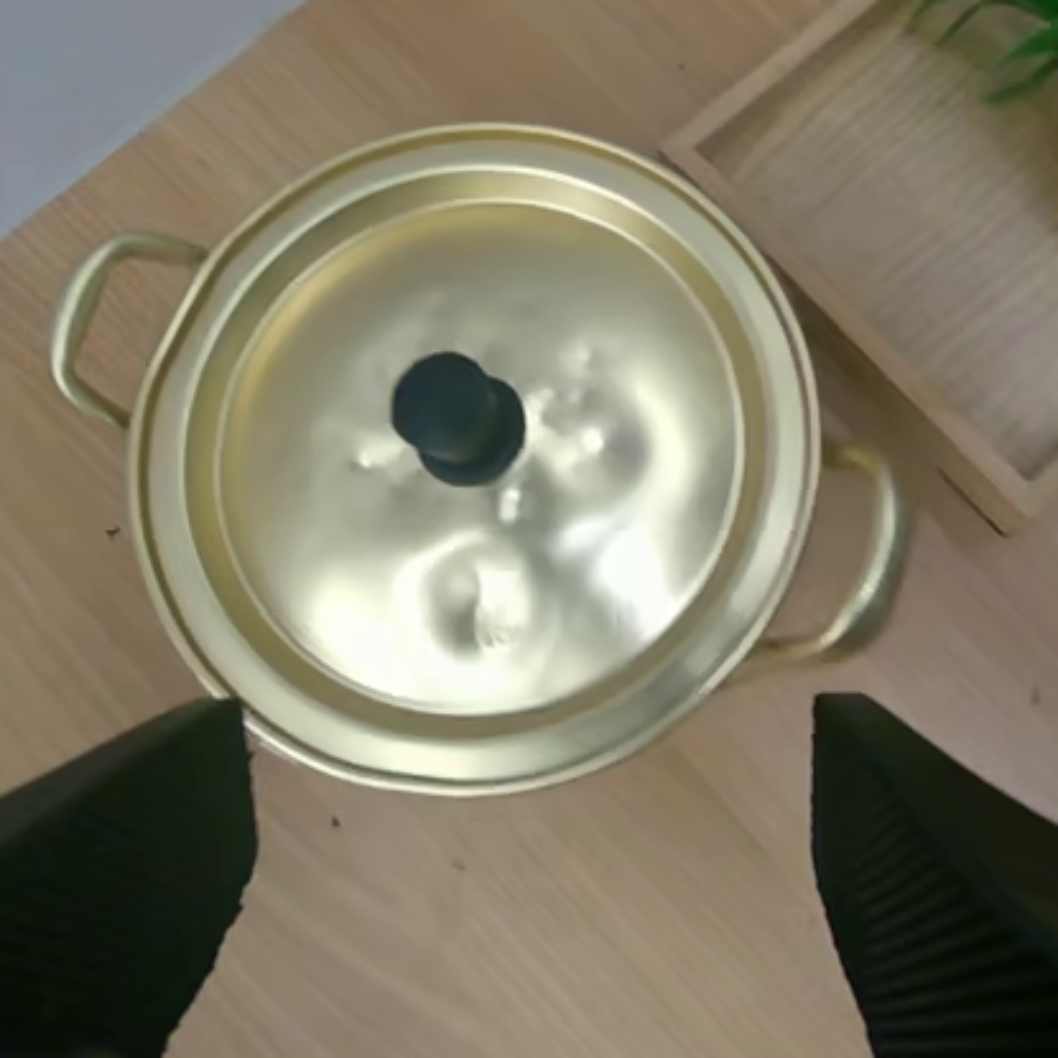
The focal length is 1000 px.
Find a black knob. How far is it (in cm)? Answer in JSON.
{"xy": [460, 416], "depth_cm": 21.6}
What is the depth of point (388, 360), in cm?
24.9
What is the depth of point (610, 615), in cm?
23.4
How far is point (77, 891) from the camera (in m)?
0.08
